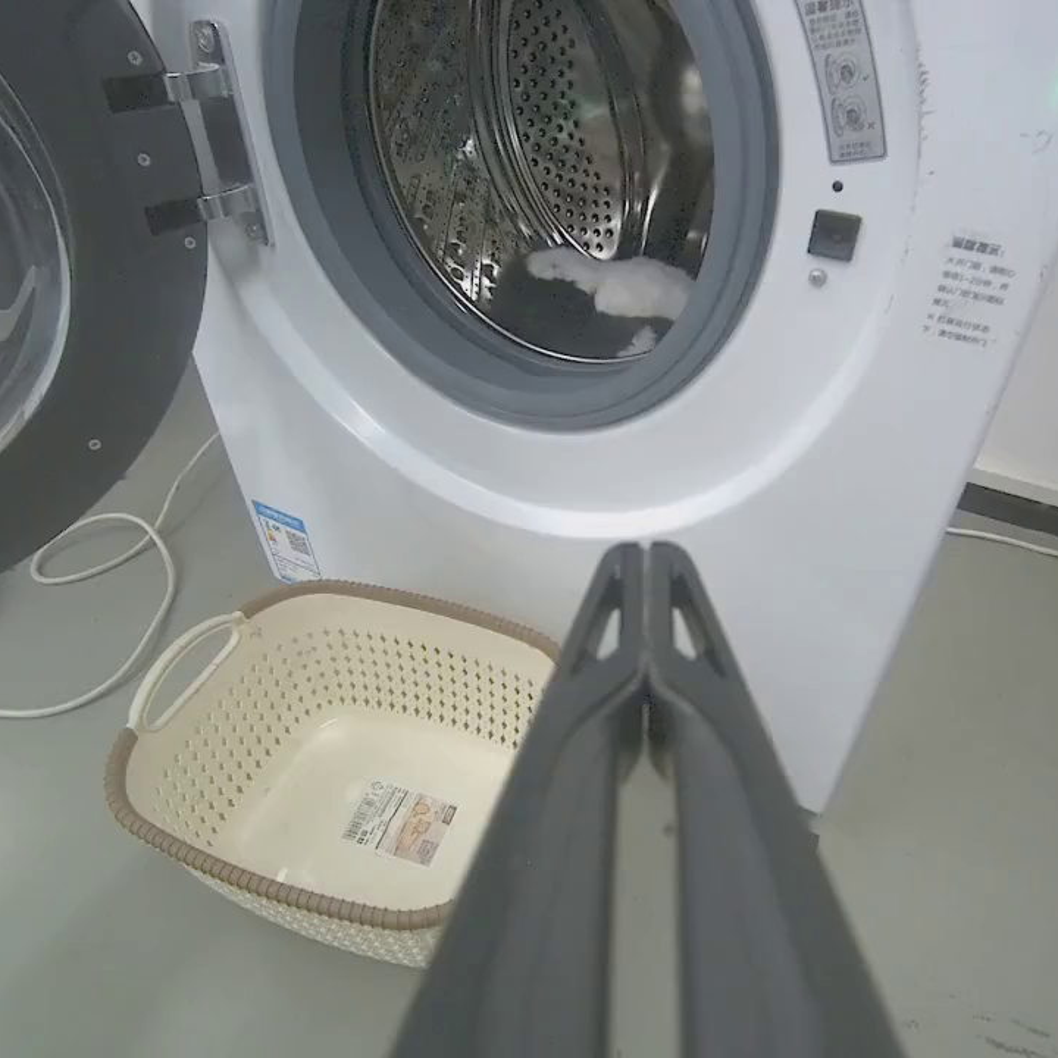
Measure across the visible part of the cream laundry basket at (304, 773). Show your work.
Real size ≈ 25.6 cm
Edge pixels: (248, 906), (383, 590)
Size in the image = √((383 − 248)² + (906 − 590)²) = 344 px
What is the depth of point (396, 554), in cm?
65.3
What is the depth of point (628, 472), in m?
0.499
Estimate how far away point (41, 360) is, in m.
0.385
